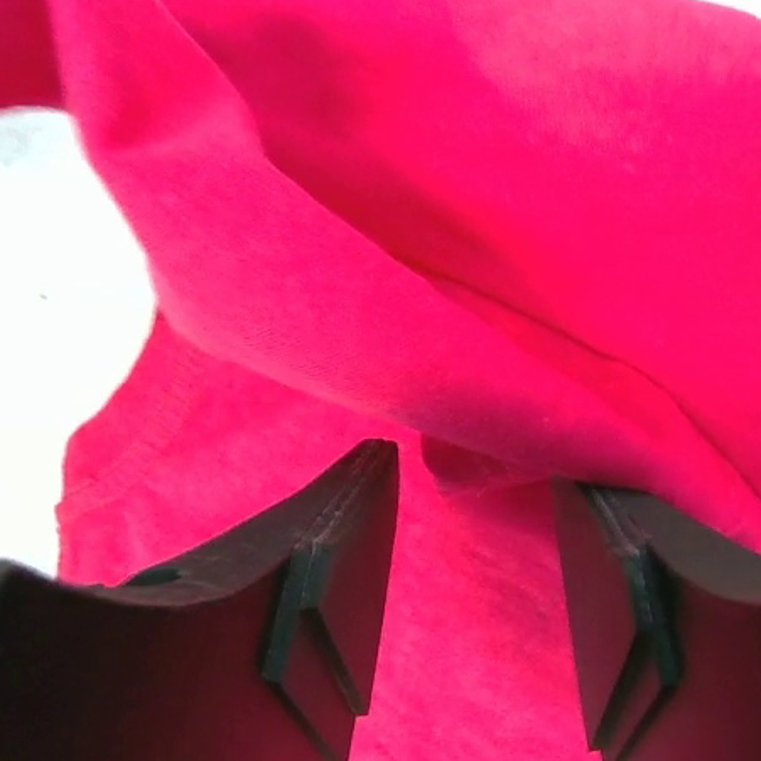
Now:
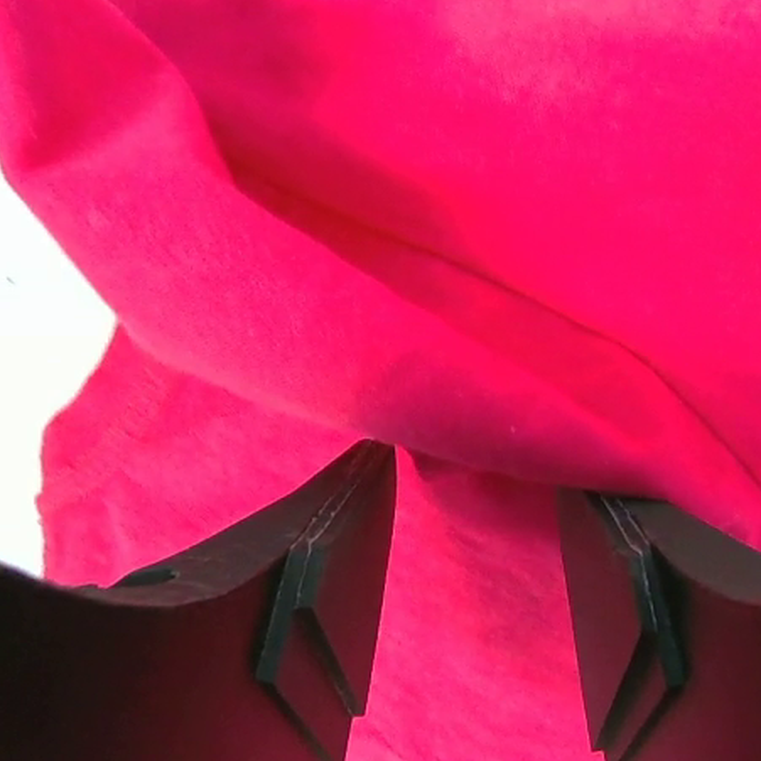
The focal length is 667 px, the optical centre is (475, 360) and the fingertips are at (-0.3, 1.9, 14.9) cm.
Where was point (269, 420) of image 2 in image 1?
[290, 437]
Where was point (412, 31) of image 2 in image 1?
[447, 74]
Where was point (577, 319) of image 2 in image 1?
[588, 346]
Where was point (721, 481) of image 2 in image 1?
[727, 496]
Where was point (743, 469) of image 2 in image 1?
[748, 486]
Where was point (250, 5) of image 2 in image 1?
[302, 43]
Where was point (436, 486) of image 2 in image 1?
[449, 502]
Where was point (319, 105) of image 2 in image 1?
[362, 141]
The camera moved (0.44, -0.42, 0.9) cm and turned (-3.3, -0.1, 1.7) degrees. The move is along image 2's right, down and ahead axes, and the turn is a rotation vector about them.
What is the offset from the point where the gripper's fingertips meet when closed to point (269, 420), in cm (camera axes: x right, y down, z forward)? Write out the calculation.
Match in image 1: (290, 437)
Lens distortion: small
Corrected for the turn = (290, 437) rotated by (3.3, 0.1, -1.7) degrees = (294, 404)
Shift in x = 294 − 269 = 25 px
Pixels from centre = 294 − 475 = -181 px
Depth = (focal length × move right − pixels from centre × move ahead) / shift = (667 × 0.44 − (-181) × 0.9) / 25 = (293.48 − (-162.9)) / 25 = 456.38 / 25 = 18.3 cm
Right of the camera = (x − centre x) × depth / focal length = (269 − 475) × 18.3 / 667 = -5.7 cm
Down from the camera = (y − centre y) × depth / focal length = (420 − 360) × 18.3 / 667 = 1.6 cm
Offset = (right, down, depth) − fingertips = (-5.7, 1.6, 18.3) − (-0.3, 1.9, 14.9) = (-5.4, -0.3, 3.4) cm
Is that point where the fingertips would close? no
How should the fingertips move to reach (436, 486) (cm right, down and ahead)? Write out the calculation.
Match in image 1: (449, 502)
Lens distortion: small
Corrected for the turn = (449, 502) rotated by (3.3, 0.1, -1.7) degrees = (454, 463)
Shift in y = 463 − 486 = -23 px
Pixels from centre = 463 − 360 = 103 px
Depth = (focal length × move down − pixels from centre × move ahead) / shift = (667 × (-0.42) − 103 × 0.9) / (-23) = (-280.14 − 92.7) / (-23) = -372.84 / (-23) = 16.2 cm
Right of the camera = (x − centre x) × depth / focal length = (436 − 475) × 16.2 / 667 = -0.9 cm
Down from the camera = (y − centre y) × depth / focal length = (486 − 360) × 16.2 / 667 = 3.1 cm
Offset = (right, down, depth) − fingertips = (-0.9, 3.1, 16.2) − (-0.3, 1.9, 14.9) = (-0.6, 1.2, 1.3) cm
Is that point where the fingertips would close? maybe
